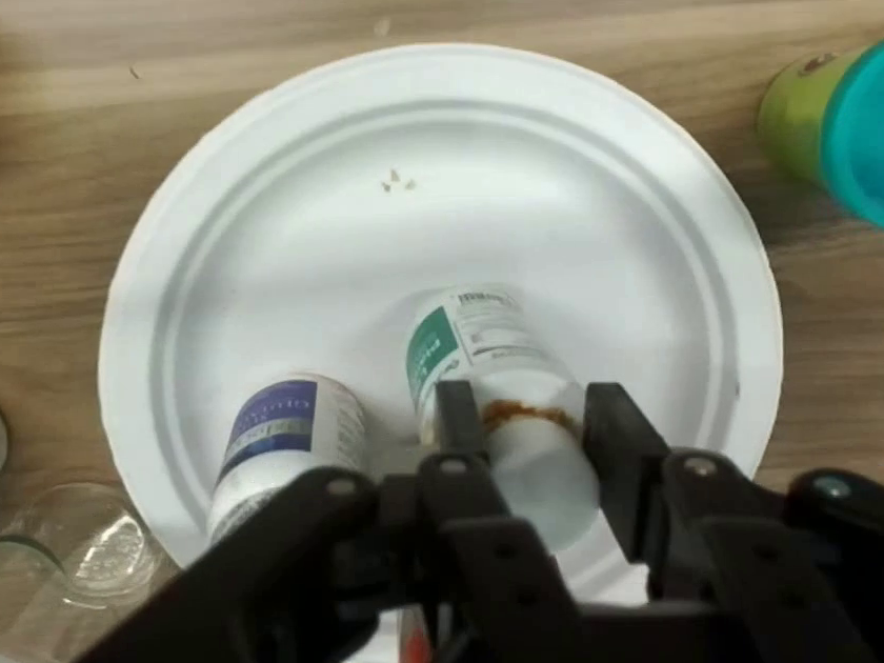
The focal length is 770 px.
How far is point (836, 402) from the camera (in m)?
0.275
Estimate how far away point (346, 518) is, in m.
0.112
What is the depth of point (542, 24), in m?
0.231
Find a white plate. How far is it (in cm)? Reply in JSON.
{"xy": [454, 228], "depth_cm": 25.0}
